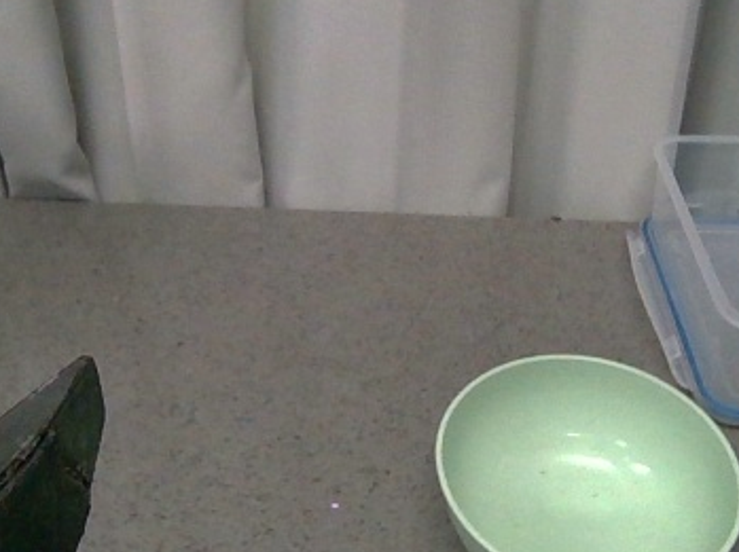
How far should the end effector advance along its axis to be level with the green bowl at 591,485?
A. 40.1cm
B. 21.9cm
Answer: B.
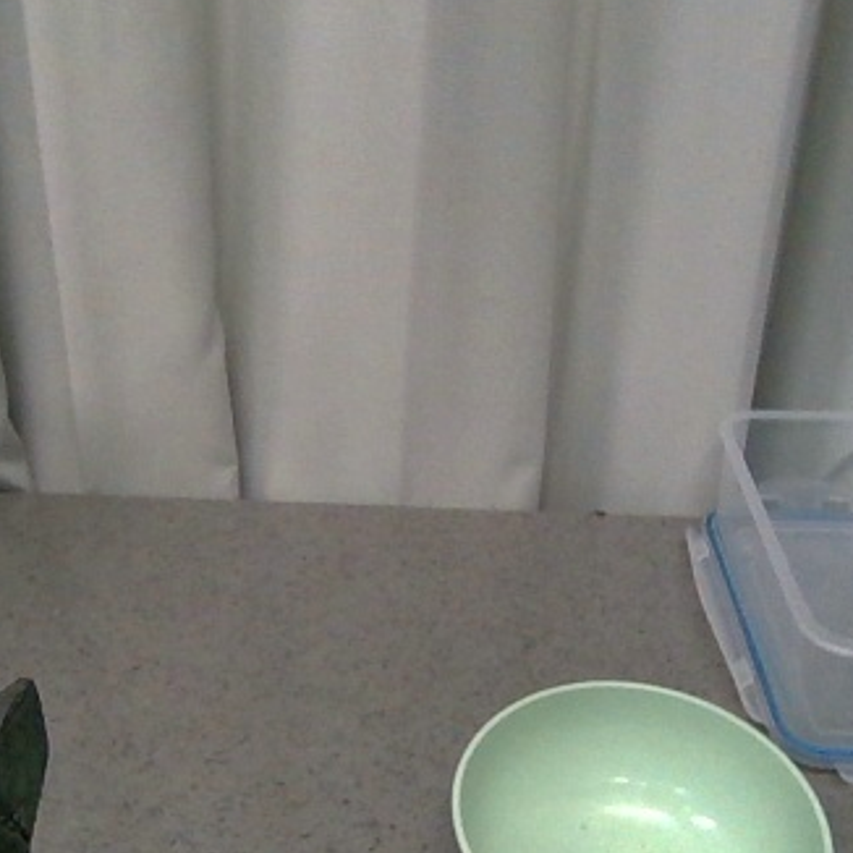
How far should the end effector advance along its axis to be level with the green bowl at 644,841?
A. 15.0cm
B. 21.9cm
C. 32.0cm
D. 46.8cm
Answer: B.
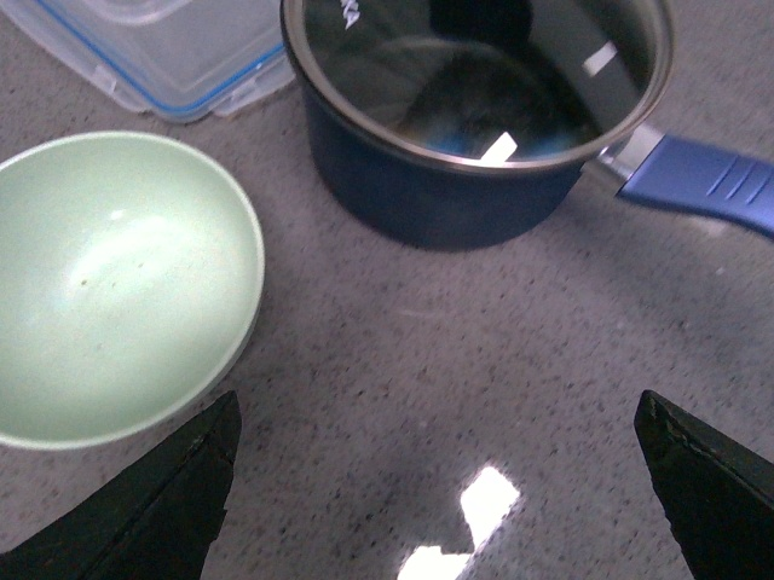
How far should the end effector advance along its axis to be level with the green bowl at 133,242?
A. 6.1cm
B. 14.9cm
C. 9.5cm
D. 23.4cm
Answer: B.
